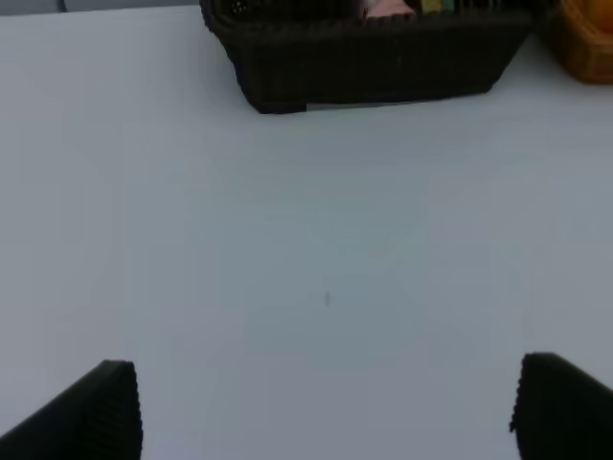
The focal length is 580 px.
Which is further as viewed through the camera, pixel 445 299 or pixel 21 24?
pixel 21 24

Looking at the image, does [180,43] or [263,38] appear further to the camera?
[180,43]

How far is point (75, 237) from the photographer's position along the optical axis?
455 millimetres

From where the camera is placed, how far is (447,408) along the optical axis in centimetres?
37.4

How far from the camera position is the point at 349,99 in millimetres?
542

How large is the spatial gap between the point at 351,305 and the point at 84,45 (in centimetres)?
41.2

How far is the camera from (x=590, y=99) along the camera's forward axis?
578mm

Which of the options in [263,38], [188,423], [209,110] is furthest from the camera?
[209,110]

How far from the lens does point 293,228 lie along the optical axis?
46.6 centimetres

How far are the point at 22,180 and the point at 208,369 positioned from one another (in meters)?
0.241

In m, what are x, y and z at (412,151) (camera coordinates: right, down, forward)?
(0.096, -0.067, 0.525)

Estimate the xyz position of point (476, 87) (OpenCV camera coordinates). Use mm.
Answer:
(161, -131, 552)

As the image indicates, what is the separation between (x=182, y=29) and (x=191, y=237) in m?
0.292

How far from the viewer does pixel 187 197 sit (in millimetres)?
484

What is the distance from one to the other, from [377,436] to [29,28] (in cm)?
55.8

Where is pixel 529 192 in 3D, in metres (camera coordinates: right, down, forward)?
(0.190, -0.029, 0.498)

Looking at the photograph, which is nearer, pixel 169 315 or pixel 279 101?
pixel 169 315

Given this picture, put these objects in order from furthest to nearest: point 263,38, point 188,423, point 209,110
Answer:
point 209,110, point 263,38, point 188,423

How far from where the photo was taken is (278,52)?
47.5cm

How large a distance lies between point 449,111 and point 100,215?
1.088 ft

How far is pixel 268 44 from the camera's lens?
0.466 m

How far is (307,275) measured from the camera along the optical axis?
43.7cm

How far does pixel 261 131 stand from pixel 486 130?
209 mm
